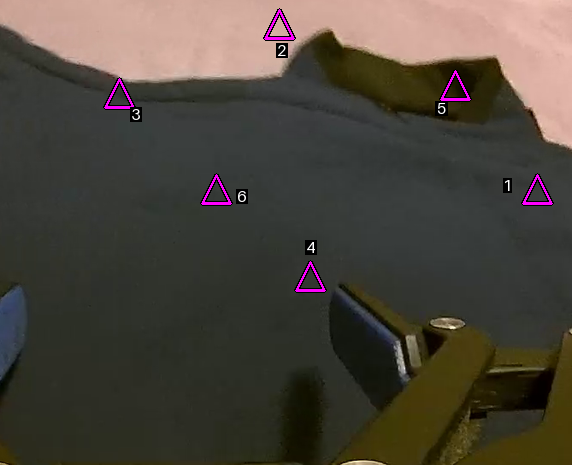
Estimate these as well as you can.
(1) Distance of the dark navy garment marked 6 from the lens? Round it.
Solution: 25 centimetres
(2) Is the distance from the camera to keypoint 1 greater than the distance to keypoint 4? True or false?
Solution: true
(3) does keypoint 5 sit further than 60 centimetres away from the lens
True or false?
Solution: false
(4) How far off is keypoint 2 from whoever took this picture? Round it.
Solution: 49 centimetres
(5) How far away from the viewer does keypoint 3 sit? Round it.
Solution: 28 centimetres
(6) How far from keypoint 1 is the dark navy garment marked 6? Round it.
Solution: 19 centimetres
